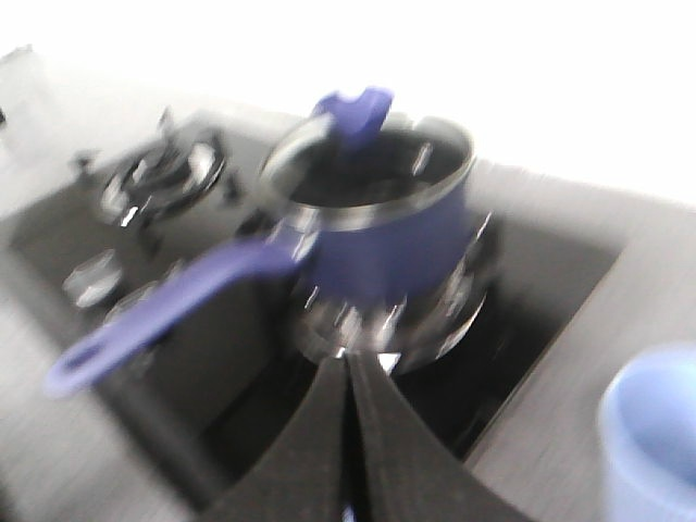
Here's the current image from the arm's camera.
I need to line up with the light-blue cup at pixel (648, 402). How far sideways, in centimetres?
Right 16.2 centimetres.

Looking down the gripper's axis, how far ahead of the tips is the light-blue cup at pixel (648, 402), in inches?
5.6 inches.

